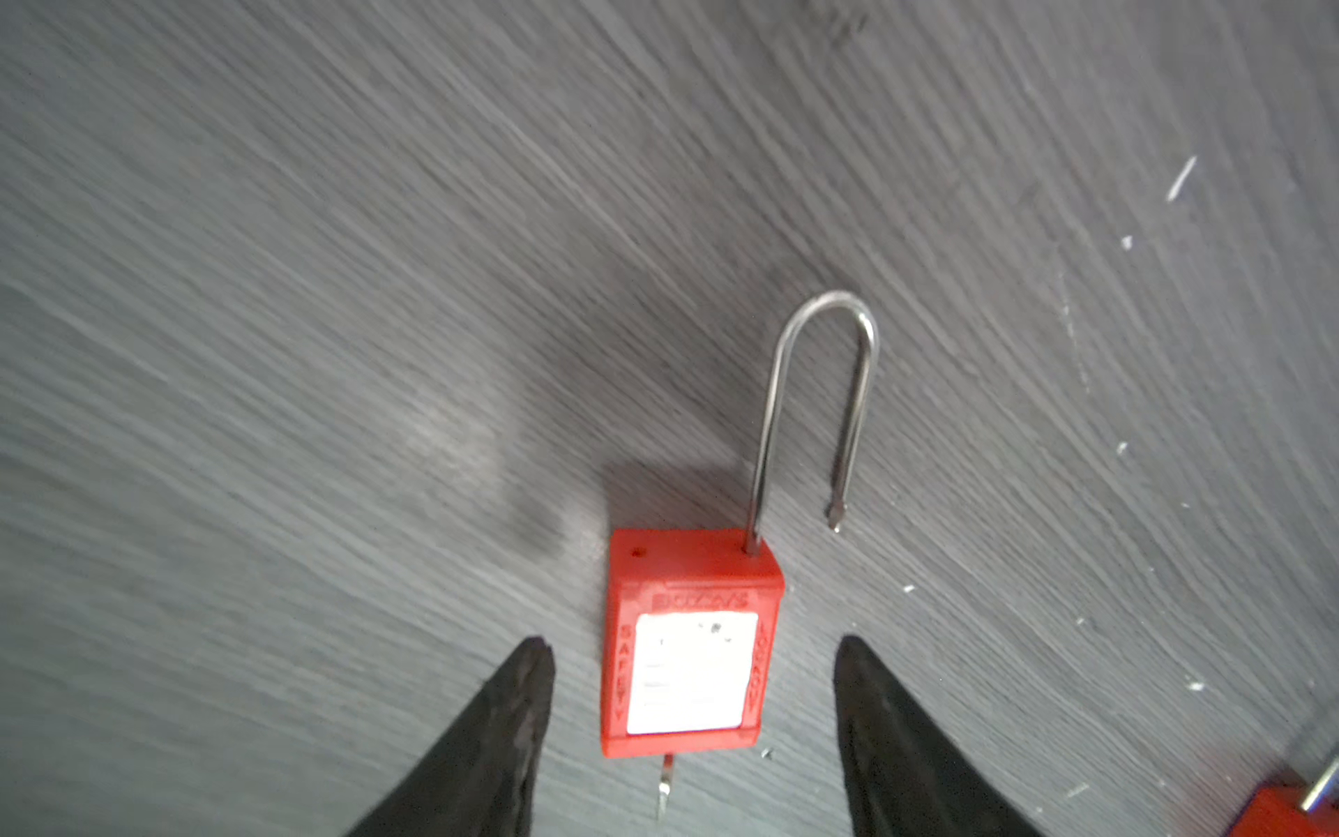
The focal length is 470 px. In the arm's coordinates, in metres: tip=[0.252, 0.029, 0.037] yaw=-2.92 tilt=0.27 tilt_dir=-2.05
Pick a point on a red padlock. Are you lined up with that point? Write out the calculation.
Red padlock: pixel (694, 585)
Going straight down, the gripper lands at: (676, 637)
Gap right in the image ≈ 0.005 m
Gap up in the image ≈ 0.011 m
Image right, in the arm's axes = (cos(yaw), sin(yaw)) = (cos(-2.92), sin(-2.92)) = (-0.976, -0.220)
Image up, in the arm's axes = (-sin(yaw), cos(yaw)) = (0.220, -0.976)
Move = gap right · image right + gap up · image up = 0.005 · (-0.976, -0.220) + 0.011 · (0.220, -0.976) = (-0.002, -0.012) m
Target = tip + move = (0.252, 0.029) + (-0.002, -0.012) = (0.250, 0.017) m
Length of the move = √((-0.002)² + (-0.012)²) = 0.012 m
Lined up (within 0.02 m)? 0.012 < 0.02, so yes
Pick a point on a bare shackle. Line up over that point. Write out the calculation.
Bare shackle: pixel (839, 298)
Going straight down, the gripper lands at: (676, 637)
Gap right in the image ≈ 0.042 m
Gap up in the image ≈ 0.066 m
Image right, in the arm's axes = (cos(yaw), sin(yaw)) = (cos(-2.92), sin(-2.92)) = (-0.976, -0.220)
Image up, in the arm's axes = (-sin(yaw), cos(yaw)) = (0.220, -0.976)
Move = gap right · image right + gap up · image up = 0.042 · (-0.976, -0.220) + 0.066 · (0.220, -0.976) = (-0.026, -0.074) m
Target = tip + move = (0.252, 0.029) + (-0.026, -0.074) = (0.226, -0.045) m
Length of the move = √((-0.026)² + (-0.074)²) = 0.078 m
Already lined up (within 0.02 m)? 0.078 ≥ 0.02, so no
